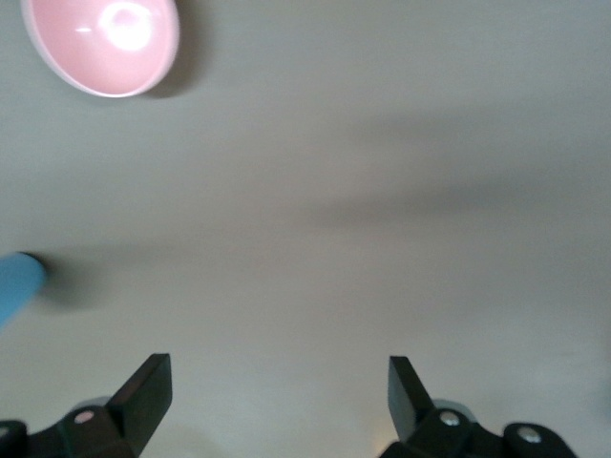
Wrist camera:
1. Is pixel (62, 373) less than 1000 mm out from the lens? Return a boolean.
true
2. Which is closer to the camera if you compare pixel (315, 66) and pixel (466, 355)?
Closer: pixel (315, 66)
3. For this image, is pixel (356, 162) less than 260 mm away from the camera? Return a boolean.
false
